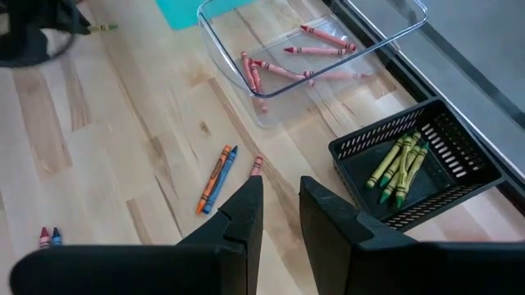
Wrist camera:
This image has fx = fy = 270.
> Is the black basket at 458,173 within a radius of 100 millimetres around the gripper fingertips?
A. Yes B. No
B
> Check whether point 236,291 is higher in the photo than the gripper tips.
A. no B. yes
A
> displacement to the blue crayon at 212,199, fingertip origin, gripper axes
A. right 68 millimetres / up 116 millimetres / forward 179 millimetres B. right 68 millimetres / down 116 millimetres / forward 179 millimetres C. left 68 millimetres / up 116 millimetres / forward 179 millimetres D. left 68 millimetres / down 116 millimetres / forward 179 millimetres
D
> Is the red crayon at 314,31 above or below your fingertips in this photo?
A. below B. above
B
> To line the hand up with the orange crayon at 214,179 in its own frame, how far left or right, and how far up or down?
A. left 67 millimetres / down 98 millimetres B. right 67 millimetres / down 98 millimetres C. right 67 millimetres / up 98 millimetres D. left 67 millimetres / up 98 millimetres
A
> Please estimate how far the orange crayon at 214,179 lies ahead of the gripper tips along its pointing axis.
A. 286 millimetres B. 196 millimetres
B
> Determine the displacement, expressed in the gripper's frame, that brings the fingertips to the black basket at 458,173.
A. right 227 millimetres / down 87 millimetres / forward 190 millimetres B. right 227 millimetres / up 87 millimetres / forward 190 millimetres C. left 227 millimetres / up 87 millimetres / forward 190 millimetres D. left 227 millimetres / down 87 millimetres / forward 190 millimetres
A
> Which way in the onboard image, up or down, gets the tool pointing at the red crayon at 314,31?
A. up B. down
A
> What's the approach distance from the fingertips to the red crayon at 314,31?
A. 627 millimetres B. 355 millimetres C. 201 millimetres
B
